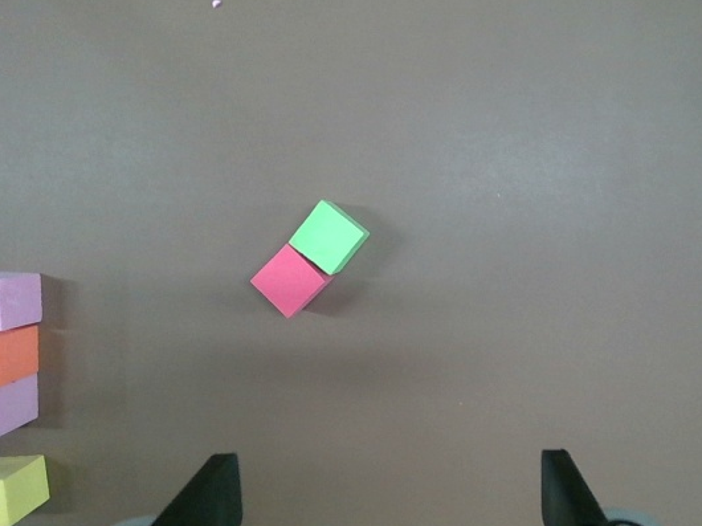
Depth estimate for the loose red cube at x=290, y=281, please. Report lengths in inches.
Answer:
21.9
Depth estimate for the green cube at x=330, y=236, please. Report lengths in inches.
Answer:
21.7
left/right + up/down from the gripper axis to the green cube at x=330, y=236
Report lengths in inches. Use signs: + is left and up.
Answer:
[+3.4, +2.0]
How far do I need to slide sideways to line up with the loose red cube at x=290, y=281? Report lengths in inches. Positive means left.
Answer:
+5.2
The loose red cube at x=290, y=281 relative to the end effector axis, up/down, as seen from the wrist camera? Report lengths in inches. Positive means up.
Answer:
+0.1
